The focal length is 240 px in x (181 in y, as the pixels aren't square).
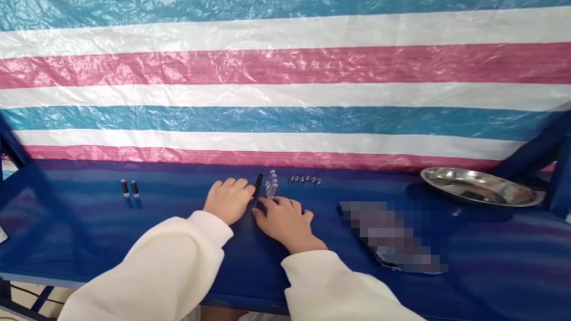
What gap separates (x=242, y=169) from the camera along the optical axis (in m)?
0.650

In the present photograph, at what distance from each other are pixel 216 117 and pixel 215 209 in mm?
287

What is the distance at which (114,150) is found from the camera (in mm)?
525

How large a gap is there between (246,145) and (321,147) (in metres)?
0.167

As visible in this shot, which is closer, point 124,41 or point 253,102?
point 124,41

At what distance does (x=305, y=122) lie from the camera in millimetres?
607

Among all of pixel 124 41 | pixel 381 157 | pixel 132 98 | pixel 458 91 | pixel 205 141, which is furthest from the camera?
pixel 381 157

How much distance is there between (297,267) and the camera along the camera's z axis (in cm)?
33.5

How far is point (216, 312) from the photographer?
75.4 cm

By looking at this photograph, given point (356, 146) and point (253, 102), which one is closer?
point (253, 102)

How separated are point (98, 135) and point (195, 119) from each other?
25.4cm

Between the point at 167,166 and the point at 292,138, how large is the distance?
0.311 metres

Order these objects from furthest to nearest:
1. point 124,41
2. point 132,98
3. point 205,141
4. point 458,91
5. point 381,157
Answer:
point 381,157
point 458,91
point 205,141
point 132,98
point 124,41

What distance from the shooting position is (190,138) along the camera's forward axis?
0.546 m

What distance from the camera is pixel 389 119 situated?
0.647 metres

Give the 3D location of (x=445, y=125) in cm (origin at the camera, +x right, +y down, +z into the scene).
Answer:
(28.2, -8.5, 68.6)

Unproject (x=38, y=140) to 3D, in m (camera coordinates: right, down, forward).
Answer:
(-0.591, -0.084, 0.436)

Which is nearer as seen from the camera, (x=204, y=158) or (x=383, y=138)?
(x=204, y=158)

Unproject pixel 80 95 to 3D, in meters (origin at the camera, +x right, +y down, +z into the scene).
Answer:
(-0.419, -0.201, 0.423)

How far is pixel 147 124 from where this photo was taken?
0.505 metres

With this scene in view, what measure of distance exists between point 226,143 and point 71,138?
396mm

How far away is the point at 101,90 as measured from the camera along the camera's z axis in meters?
0.432

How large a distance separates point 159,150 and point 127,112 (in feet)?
0.466
